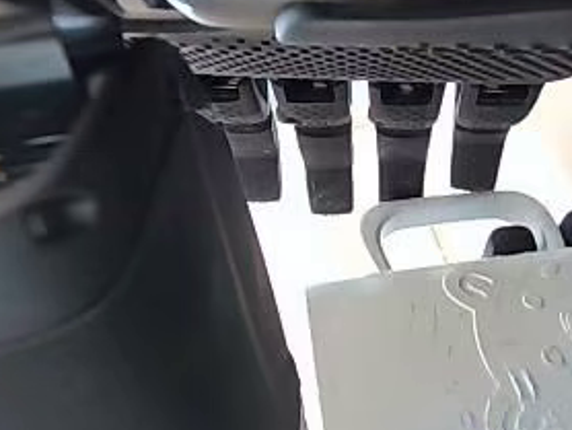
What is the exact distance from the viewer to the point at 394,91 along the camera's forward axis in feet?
0.413

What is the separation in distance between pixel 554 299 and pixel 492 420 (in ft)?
0.094

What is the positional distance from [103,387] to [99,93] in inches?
1.07

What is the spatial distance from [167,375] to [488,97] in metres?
0.081

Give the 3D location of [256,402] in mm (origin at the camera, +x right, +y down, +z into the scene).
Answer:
(-3, 22, 79)

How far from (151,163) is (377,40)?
25 mm

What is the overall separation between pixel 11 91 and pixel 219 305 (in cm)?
2.9

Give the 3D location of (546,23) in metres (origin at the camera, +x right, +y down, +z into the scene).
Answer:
(0.025, -0.019, 0.056)

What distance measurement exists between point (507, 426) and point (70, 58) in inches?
4.30

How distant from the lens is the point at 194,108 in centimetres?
6.8

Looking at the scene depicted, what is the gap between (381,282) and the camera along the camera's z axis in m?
0.139

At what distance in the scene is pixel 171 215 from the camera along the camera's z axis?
0.063 meters

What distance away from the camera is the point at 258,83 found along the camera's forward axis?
139 mm

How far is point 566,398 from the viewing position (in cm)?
12.5

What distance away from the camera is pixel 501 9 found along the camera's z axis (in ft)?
0.178

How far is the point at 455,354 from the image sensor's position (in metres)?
0.130

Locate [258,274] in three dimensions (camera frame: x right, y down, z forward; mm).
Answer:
(-3, 8, 83)

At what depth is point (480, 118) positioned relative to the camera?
0.123 m
